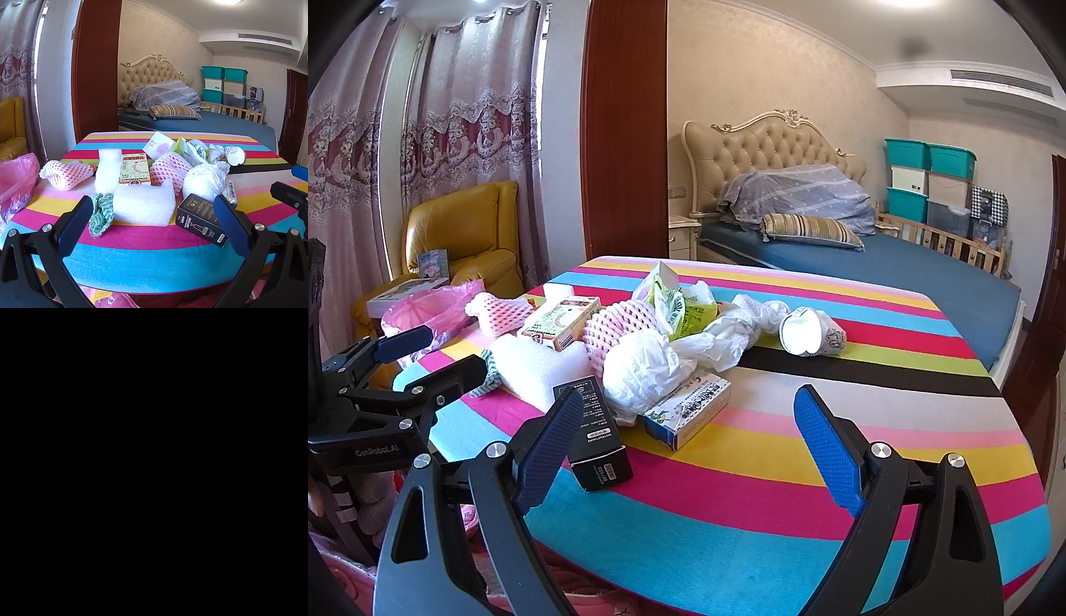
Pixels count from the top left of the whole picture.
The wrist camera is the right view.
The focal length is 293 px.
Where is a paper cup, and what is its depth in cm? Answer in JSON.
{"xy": [810, 332], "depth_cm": 28.2}
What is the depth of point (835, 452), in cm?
7.6
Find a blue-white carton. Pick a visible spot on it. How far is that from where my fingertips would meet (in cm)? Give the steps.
Where the fingertips would meet: at (691, 393), depth: about 12.9 cm
Blue-white carton: at (687, 412), depth: about 21.2 cm
Ahead = object depth - fingertip depth = 21.2 - 12.9 = 8.3 cm
Right of the fingertips: about -0.3 cm
Down from the fingertips: about 3.9 cm
Total distance = sqrt(ahead^2 + right^2 + down^2) = sqrt(8.3^2 + (-0.3)^2 + 3.9^2) = 9.2 cm
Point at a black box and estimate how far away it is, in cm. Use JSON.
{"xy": [593, 431], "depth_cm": 17.6}
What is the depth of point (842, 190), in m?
1.803
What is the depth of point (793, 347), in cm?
30.0
